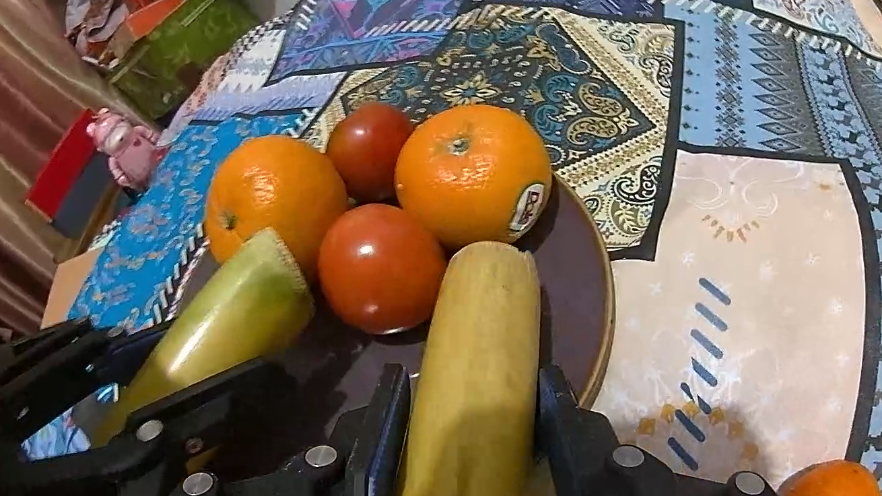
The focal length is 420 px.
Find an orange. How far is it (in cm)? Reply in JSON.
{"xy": [472, 170], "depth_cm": 14.6}
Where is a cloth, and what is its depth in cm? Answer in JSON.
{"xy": [708, 72], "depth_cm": 19.4}
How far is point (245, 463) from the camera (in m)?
0.137
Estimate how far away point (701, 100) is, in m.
0.191
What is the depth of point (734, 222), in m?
0.141
